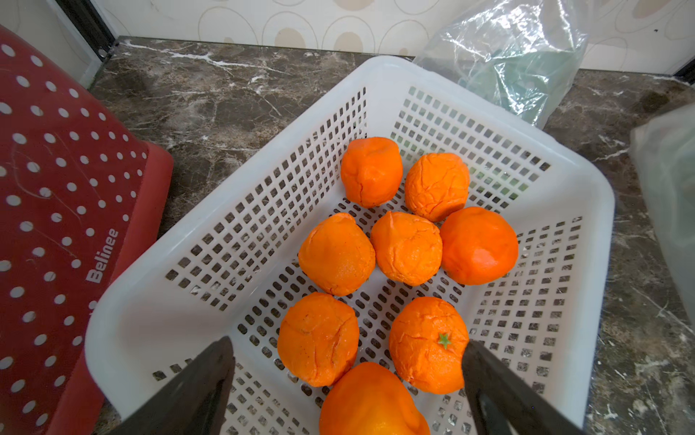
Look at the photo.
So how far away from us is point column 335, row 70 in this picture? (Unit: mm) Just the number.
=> 419
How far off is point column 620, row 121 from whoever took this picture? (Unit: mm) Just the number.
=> 433
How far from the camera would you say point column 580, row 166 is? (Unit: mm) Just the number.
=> 227
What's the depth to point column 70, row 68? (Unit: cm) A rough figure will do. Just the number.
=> 37
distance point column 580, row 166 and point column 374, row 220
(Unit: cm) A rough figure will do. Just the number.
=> 20
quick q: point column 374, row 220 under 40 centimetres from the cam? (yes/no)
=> Yes
